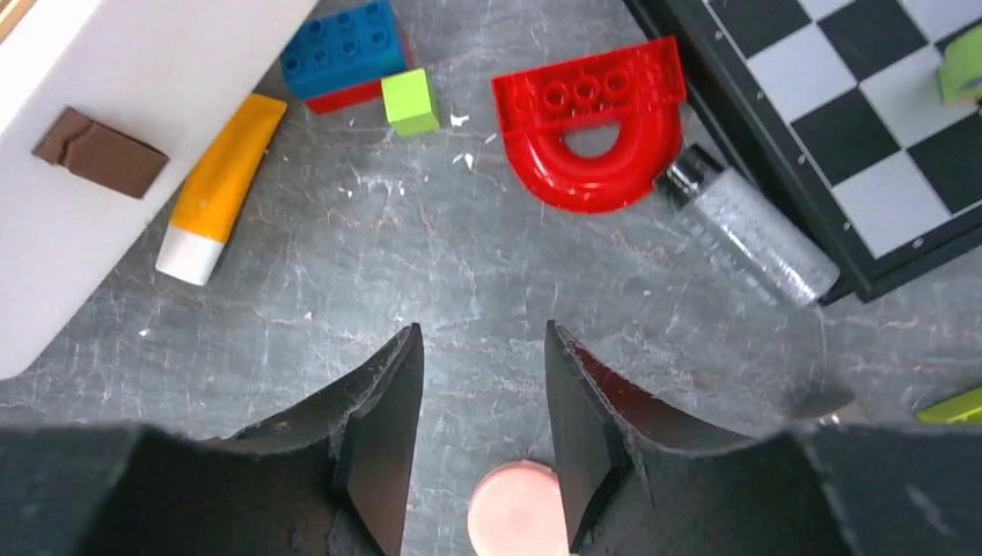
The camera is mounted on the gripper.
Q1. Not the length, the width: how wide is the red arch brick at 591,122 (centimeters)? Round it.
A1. I'd estimate 9 cm.

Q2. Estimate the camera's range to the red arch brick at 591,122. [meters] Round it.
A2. Approximately 0.26 m.

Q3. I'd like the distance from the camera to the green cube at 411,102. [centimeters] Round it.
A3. About 27 cm from the camera.

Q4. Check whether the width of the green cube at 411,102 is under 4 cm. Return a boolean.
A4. true

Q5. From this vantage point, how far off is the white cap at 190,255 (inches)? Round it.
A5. 11 in from the camera.

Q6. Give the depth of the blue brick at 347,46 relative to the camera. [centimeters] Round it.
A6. I'd say 26 cm.

